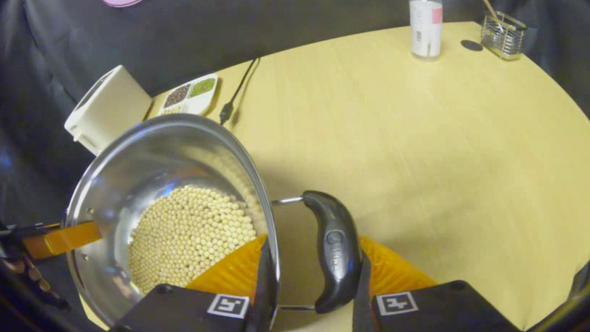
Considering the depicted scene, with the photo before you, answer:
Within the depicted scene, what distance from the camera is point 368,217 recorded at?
256 mm

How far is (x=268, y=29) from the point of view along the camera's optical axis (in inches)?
17.68

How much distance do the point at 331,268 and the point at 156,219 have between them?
23.0 cm

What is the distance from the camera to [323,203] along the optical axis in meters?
0.122

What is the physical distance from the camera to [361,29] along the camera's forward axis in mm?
460

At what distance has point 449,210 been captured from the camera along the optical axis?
0.739 ft

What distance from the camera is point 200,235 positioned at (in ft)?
0.697

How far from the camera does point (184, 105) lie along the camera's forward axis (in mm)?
463

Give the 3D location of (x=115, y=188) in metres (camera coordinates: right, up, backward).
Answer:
(-0.222, -0.040, -0.225)

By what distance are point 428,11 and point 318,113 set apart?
29.0cm

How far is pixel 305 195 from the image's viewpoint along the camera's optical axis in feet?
0.427

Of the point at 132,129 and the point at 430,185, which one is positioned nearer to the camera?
the point at 132,129

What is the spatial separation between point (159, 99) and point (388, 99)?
1.899 feet

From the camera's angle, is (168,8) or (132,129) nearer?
(132,129)

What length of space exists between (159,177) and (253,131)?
19.0cm

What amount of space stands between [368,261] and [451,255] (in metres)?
0.174

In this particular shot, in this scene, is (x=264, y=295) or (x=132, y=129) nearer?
(x=264, y=295)

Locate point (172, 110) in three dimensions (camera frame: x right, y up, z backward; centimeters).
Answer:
(-28.3, 13.7, -46.7)

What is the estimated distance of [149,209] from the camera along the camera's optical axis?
0.813ft

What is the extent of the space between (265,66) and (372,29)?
0.957ft

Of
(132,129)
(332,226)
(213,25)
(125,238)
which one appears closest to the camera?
(332,226)

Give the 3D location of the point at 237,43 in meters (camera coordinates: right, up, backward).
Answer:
(-0.143, 0.327, -0.473)

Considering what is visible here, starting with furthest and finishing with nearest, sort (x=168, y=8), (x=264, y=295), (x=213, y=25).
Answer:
1. (x=213, y=25)
2. (x=168, y=8)
3. (x=264, y=295)
